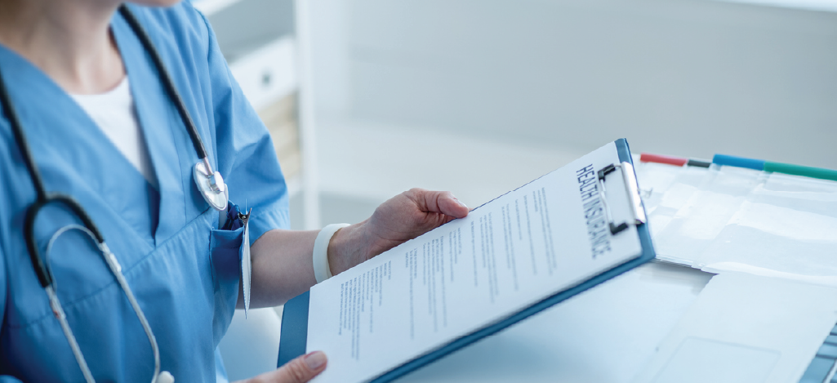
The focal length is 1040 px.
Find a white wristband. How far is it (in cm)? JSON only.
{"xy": [323, 251], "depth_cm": 135.4}
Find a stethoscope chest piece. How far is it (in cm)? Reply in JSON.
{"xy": [211, 185], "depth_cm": 126.9}
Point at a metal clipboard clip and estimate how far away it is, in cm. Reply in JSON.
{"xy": [631, 196], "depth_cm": 106.6}
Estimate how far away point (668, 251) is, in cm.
124.4
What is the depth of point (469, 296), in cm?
109.5
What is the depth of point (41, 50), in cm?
113.8
